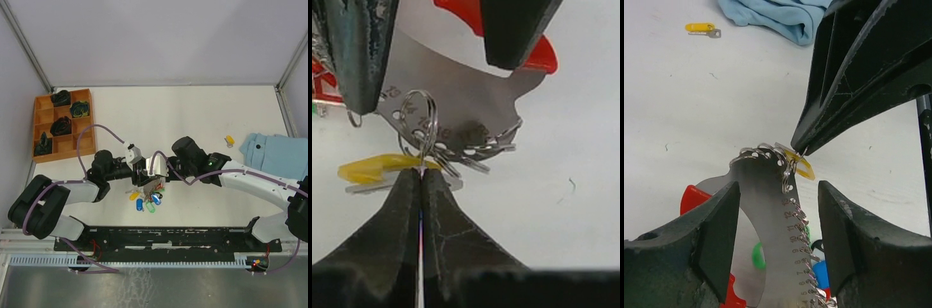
Query: please estimate depth for the surface at (503, 137)
Result: 15.6 cm
Query: Which is further off, the surface at (537, 106) or the surface at (439, 203)?
Result: the surface at (537, 106)
Query: The surface at (340, 4): more than 5 cm from the lens or not? Yes or no?
Result: yes
Query: Is the separation between the surface at (479, 222) and the camera under 10 cm? Yes or no?
Result: no
